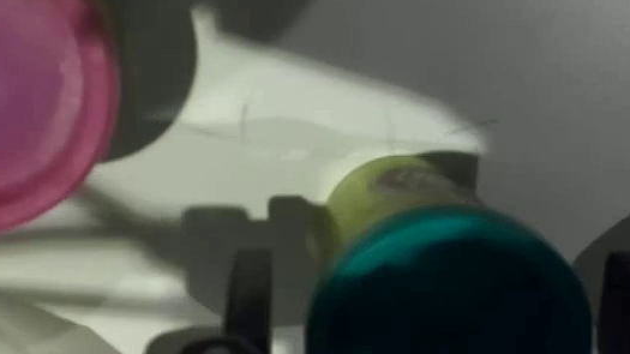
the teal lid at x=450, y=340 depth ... 15.9 cm
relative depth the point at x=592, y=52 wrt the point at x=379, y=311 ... 3.9 cm
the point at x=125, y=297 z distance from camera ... 20.8 cm
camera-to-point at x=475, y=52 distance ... 19.4 cm
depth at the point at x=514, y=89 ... 19.7 cm
